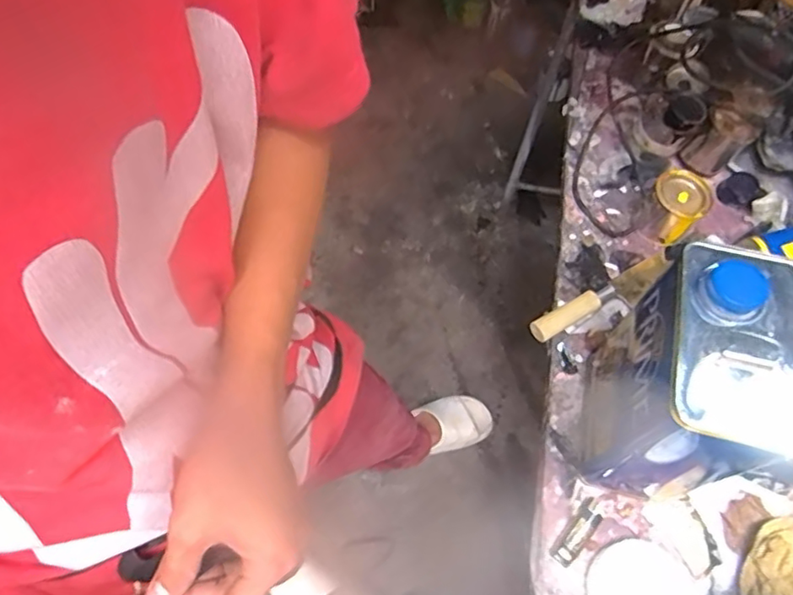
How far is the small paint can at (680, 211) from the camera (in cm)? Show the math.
Opposite edges: (672, 168), (672, 244)
Physical span: about 10.4 cm
Apparent span = 244 - 168 = 76 px
Focal length: about 590 px
Distance from the camera = focal length * physical span / apparent span = 590 * 10.4 / 76 = 80.7 cm
